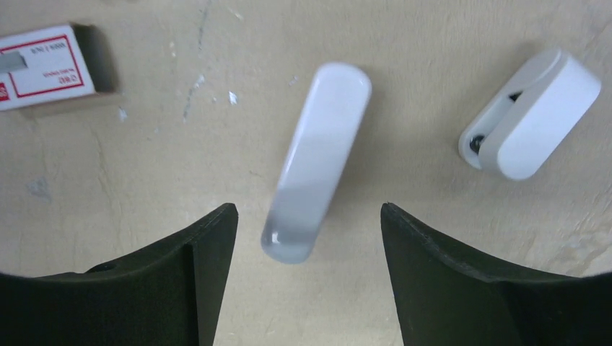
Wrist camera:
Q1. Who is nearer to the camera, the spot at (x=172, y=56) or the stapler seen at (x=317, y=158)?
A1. The stapler seen at (x=317, y=158).

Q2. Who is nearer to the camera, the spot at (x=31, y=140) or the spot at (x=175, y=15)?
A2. The spot at (x=175, y=15).

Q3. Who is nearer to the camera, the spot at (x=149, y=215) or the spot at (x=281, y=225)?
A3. The spot at (x=281, y=225).

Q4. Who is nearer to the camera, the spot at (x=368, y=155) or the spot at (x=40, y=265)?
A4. The spot at (x=368, y=155).

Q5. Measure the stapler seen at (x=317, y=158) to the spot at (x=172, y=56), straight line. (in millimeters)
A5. 107 mm.

